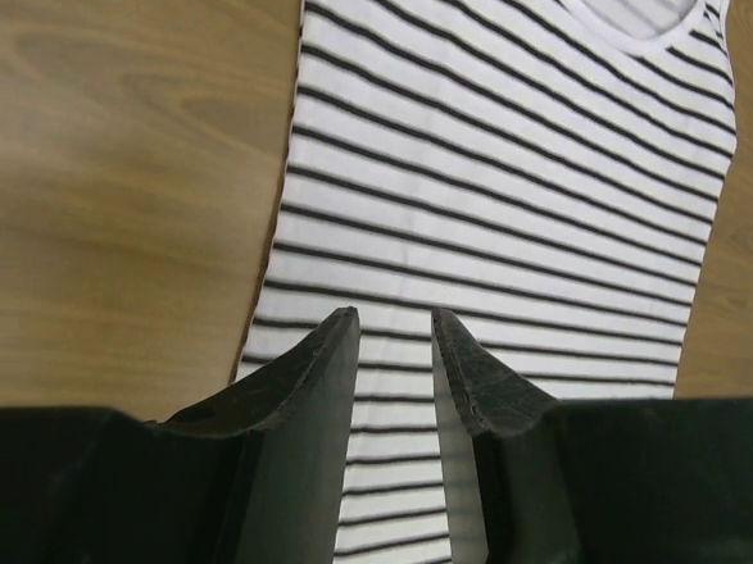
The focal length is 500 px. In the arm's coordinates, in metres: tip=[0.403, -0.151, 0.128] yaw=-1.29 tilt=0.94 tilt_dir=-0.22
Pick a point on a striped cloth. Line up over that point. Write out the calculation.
Striped cloth: at (515, 127)
Going straight down, the gripper lands at: (276, 277)
Error right in the image ~ 0.148 m
Error up in the image ~ 0.081 m
Image right, in the arm's axes = (cos(yaw), sin(yaw)) = (cos(-1.29), sin(-1.29)) = (0.277, -0.961)
Image up, in the arm's axes = (-sin(yaw), cos(yaw)) = (0.961, 0.277)
Move = error right * image right + error up * image up = 0.148 * (0.277, -0.961) + 0.081 * (0.961, 0.277) = (0.119, -0.120) m
Target = tip + move = (0.403, -0.151) + (0.119, -0.120) = (0.522, -0.271) m
Distance to move = sqrt(0.119**2 + (-0.120)**2) = 0.169 m
Lined up to begin with (within 0.02 m)? 0.169 >= 0.02, so no
